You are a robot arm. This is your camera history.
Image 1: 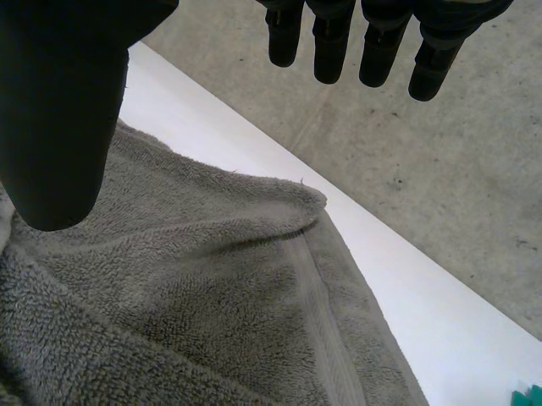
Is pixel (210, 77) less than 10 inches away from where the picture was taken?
Nope.
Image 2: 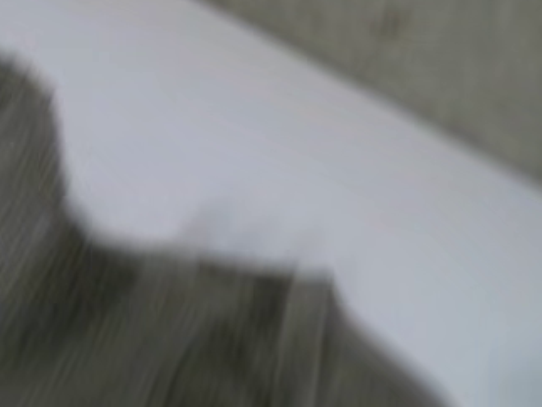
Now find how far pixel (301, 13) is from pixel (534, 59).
8.6 inches.
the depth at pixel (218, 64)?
22.7 inches.
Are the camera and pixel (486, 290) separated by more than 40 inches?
Nope.
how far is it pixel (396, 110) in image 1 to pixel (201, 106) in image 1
14.6 inches.
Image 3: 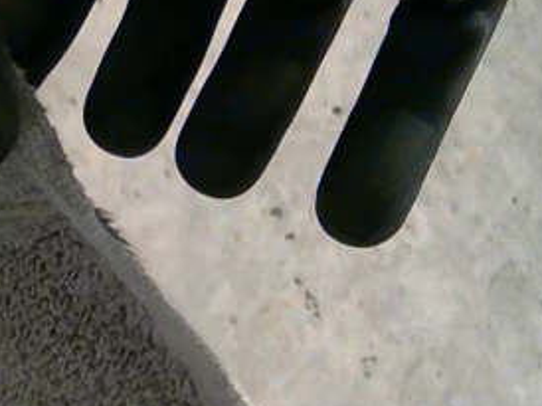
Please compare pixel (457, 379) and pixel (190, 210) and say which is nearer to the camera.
Pixel (190, 210).
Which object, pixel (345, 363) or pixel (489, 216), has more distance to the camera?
Pixel (489, 216).
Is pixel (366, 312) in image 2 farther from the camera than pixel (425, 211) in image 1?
Nope.
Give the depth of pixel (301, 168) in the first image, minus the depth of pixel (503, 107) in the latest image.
-10.6 inches.
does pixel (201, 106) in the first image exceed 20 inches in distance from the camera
Yep.
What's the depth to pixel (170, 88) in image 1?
26.6 inches.
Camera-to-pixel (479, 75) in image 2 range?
25.1 inches.
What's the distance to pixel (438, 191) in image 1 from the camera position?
22.2 inches.
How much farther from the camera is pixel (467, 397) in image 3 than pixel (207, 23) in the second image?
4.3 inches.
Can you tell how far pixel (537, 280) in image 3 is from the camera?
33.3 inches.
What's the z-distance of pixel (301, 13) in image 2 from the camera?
26.0 inches.
